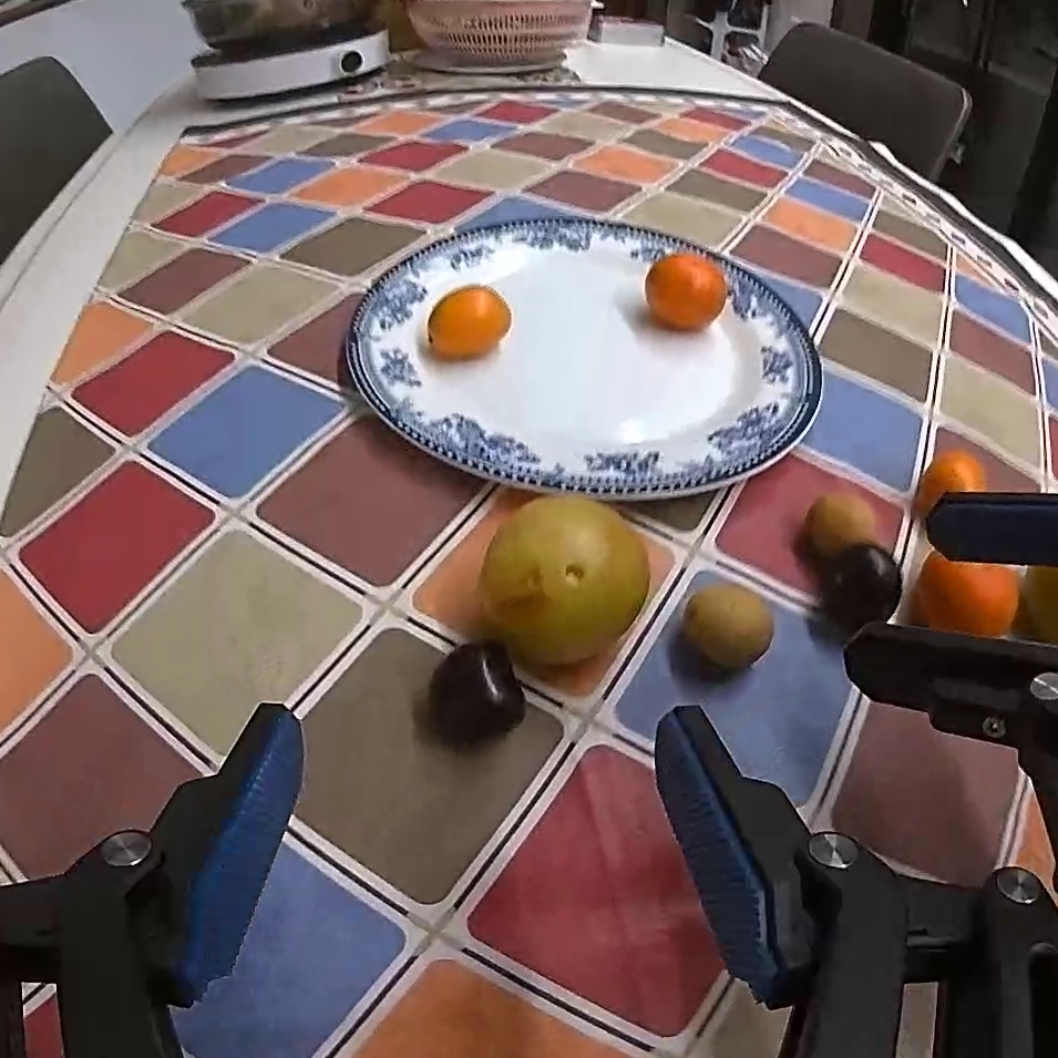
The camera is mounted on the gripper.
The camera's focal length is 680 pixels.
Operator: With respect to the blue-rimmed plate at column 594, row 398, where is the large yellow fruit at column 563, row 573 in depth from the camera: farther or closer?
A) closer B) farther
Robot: A
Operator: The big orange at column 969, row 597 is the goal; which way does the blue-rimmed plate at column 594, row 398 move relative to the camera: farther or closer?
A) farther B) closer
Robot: B
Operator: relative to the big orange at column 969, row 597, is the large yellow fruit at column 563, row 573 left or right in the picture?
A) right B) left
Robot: B
